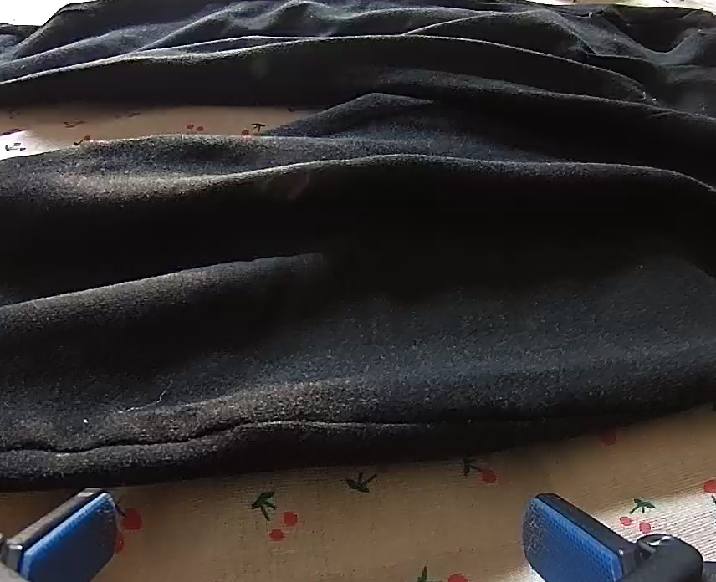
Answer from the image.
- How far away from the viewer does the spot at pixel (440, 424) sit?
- It's about 164 millimeters away.
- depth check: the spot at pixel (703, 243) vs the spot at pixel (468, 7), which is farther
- The spot at pixel (468, 7) is more distant.
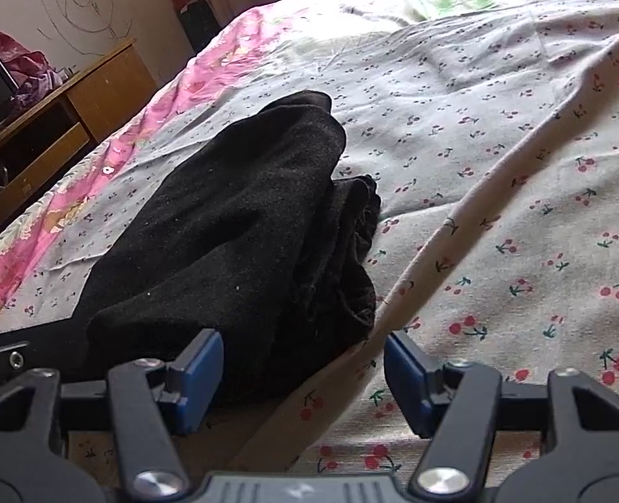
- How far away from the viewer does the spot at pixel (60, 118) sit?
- It's about 1263 millimeters away.
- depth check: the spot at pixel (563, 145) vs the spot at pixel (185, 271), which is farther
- The spot at pixel (563, 145) is more distant.
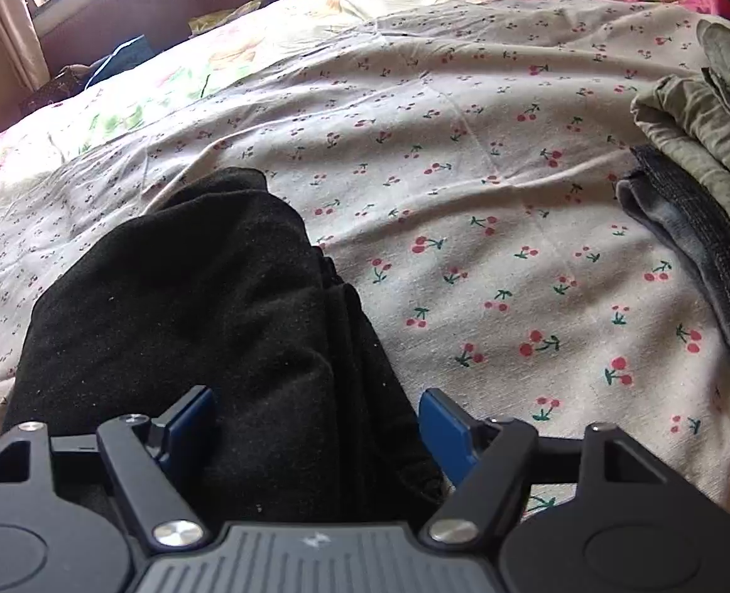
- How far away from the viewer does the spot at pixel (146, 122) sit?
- It's about 556 millimeters away.
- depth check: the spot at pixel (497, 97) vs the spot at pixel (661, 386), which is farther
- The spot at pixel (497, 97) is more distant.
